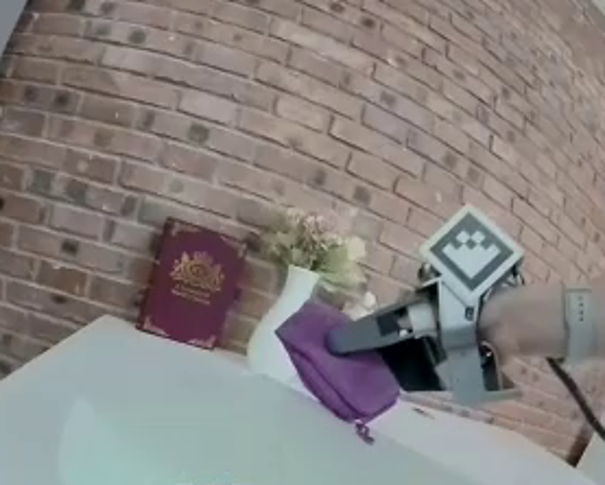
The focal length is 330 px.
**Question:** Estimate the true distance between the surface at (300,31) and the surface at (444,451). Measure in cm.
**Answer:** ~88.4 centimetres

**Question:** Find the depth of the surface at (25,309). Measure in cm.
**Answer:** ~50.9 centimetres

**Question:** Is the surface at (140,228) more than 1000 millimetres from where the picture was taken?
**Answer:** no

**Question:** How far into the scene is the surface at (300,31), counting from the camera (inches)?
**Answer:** ~28.9 inches

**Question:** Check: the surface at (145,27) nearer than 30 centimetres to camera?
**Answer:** no

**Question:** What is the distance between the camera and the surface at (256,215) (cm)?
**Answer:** ~68.3 centimetres

